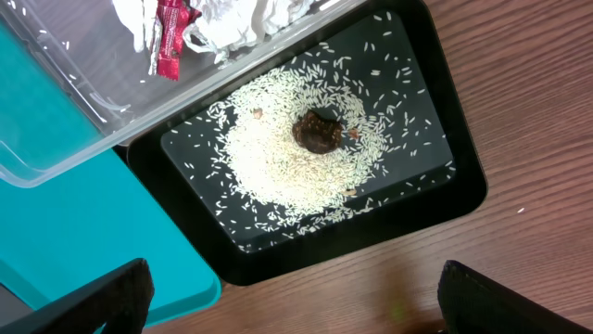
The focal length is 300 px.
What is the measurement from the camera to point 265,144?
0.286m

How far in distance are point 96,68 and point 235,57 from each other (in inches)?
5.41

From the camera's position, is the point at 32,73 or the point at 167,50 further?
the point at 32,73

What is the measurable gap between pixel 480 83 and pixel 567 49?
62 millimetres

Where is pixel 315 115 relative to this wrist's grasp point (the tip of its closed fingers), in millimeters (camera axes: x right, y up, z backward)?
(19, 79, -172)

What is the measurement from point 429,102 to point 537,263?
0.222m

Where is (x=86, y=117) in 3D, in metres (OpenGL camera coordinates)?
(-0.200, 0.047, -0.288)

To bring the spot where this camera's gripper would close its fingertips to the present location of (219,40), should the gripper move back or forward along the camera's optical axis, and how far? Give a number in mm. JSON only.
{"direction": "forward", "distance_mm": 72}

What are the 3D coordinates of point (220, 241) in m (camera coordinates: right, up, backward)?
(-0.083, -0.086, -0.340)

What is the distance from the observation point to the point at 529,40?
0.227 meters

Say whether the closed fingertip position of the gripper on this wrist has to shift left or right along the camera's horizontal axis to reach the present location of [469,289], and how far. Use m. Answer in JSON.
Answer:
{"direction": "right", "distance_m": 0.047}

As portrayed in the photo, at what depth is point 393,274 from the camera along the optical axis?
0.345 meters

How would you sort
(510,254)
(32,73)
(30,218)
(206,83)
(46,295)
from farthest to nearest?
(46,295) → (30,218) → (510,254) → (32,73) → (206,83)

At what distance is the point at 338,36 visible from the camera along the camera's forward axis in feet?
0.782

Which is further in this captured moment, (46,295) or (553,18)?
(46,295)

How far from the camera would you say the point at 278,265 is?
324 millimetres

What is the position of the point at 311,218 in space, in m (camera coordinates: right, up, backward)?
(0.019, -0.056, -0.320)

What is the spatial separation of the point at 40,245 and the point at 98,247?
3.40 inches

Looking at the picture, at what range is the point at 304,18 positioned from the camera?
0.660 feet

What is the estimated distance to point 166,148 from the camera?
0.305 metres

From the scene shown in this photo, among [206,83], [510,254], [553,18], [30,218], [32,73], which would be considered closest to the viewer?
[206,83]

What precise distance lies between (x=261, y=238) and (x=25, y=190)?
0.288 metres

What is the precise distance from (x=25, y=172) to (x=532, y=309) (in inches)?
11.42

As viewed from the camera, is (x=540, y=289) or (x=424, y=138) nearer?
(x=424, y=138)

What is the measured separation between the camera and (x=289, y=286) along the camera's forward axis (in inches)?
14.70

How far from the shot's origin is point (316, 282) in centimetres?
36.5

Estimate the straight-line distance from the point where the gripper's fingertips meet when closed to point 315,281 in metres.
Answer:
0.290
